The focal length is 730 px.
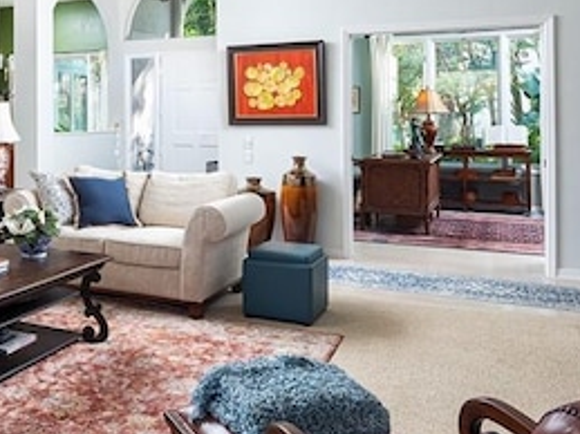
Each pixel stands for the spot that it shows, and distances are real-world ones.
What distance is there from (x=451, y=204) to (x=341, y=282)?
470 cm

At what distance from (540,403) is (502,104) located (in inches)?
298

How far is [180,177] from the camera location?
210 inches

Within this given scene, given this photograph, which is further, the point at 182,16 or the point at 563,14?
the point at 182,16

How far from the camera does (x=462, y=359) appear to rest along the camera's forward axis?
13.4 ft

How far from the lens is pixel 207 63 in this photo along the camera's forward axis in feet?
27.5

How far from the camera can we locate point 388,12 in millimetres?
6337

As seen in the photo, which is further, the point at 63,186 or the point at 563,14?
the point at 563,14

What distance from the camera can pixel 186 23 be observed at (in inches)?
338

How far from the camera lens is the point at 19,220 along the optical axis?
370 cm

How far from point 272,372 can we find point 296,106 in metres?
4.68

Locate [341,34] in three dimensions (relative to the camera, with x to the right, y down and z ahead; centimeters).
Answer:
(42, -159, 648)

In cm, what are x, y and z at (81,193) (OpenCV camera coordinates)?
(-147, -16, 502)

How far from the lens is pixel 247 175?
274 inches

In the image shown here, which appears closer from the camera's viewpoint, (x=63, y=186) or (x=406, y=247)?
(x=63, y=186)

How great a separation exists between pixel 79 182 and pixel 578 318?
10.9 ft

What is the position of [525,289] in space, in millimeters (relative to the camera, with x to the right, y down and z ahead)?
(1612, 498, 5764)

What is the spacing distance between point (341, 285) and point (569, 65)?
7.85 feet

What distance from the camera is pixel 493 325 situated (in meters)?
4.76

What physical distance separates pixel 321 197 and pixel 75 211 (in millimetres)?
2473

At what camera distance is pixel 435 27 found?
20.6 feet

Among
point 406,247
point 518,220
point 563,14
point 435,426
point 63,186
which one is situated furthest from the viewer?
point 518,220

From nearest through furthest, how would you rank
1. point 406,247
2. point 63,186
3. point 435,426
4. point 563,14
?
1. point 435,426
2. point 63,186
3. point 563,14
4. point 406,247
